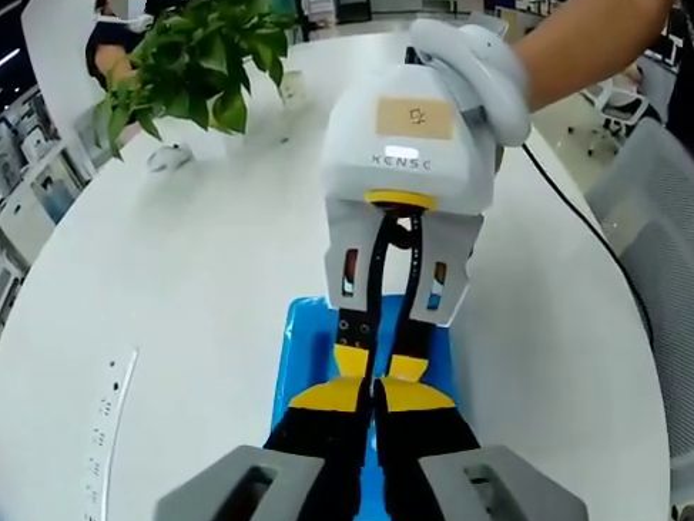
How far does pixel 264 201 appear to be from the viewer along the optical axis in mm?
416

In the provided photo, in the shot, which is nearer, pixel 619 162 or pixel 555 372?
pixel 555 372

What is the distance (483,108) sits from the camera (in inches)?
3.44

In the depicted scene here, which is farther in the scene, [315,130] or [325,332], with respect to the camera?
[315,130]

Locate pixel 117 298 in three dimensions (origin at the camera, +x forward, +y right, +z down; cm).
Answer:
(34.2, -33.4, 6.0)

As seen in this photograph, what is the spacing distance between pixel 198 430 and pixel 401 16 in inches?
260.29

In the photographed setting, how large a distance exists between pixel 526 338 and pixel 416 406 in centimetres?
20.9

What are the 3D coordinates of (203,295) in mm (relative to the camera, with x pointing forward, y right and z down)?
(326, -170, 43)

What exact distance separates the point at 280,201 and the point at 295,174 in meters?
0.064

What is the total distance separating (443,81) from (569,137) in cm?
245.2

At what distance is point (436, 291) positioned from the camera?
0.517 feet

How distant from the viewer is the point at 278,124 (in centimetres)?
58.1

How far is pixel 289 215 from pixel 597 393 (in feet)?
1.332

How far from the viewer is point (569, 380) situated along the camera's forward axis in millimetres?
198

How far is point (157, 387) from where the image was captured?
0.255 meters

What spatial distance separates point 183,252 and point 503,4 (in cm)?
648.4

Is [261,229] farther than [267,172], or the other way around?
[267,172]

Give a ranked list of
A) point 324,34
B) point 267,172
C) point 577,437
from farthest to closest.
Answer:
point 324,34
point 267,172
point 577,437

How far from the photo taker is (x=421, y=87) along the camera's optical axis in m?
0.088

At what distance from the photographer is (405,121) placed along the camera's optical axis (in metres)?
0.088

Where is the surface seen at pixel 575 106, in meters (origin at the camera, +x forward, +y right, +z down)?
(2.028, 2.217, -1.493)

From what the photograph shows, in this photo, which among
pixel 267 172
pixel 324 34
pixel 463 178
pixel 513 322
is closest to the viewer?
pixel 463 178

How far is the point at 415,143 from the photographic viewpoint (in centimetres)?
8.7
